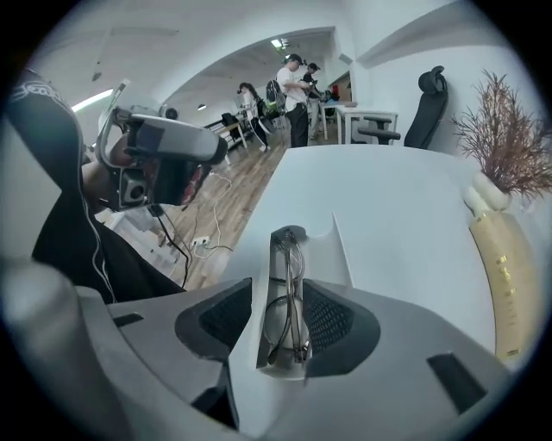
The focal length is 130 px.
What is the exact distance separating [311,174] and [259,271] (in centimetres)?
24.4

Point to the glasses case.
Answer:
[338, 251]

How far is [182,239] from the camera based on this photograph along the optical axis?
1.425 m

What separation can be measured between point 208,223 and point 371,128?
1770mm

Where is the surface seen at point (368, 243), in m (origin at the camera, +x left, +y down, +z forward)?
(-0.125, 0.035, 0.154)

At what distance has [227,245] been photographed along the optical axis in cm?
121.3

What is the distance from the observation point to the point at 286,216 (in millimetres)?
224

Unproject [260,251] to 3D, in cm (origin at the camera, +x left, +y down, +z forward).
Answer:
(2.4, 5.0, 18.9)

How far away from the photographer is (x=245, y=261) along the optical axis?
182 millimetres

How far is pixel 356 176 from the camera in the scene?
0.838 ft

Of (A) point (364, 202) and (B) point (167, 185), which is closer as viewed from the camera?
(B) point (167, 185)

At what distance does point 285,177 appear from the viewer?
1.026 ft

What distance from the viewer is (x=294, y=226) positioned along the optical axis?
0.172 meters

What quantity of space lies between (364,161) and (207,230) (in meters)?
1.575

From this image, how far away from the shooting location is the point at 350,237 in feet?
0.551

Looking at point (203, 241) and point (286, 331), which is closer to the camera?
point (286, 331)

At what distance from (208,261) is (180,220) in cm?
104.6
